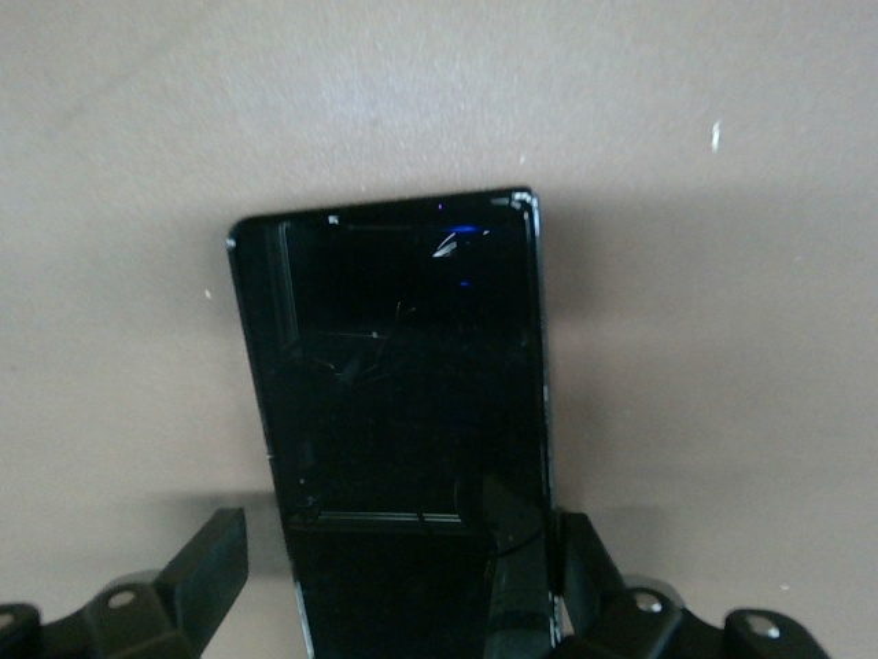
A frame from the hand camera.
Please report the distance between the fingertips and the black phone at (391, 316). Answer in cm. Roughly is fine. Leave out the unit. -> 8
